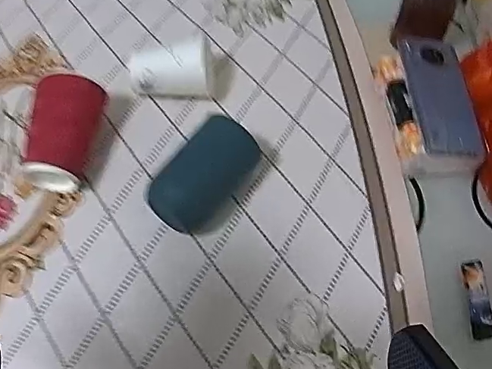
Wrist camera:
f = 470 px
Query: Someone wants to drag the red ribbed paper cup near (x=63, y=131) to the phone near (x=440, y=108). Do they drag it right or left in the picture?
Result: right
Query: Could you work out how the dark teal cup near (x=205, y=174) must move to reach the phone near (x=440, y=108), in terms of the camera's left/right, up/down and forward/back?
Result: right: 24.9 cm, up: 7.2 cm, forward: 1.4 cm
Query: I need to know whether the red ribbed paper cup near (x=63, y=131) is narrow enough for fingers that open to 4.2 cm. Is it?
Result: no
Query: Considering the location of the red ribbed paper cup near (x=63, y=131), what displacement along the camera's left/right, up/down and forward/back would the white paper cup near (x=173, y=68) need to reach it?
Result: left: 10.9 cm, down: 7.4 cm, back: 4.1 cm
